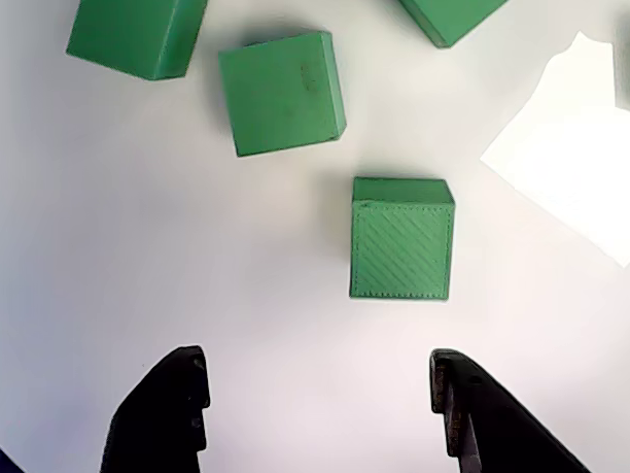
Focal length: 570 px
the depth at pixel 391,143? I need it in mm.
134 millimetres
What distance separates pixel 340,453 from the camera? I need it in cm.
15.9 centimetres
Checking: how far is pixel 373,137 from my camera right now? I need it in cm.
13.4 centimetres
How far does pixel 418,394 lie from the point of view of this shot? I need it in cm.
15.3 centimetres
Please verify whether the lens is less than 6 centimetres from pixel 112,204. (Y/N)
N
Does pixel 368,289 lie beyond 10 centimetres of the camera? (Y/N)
Y
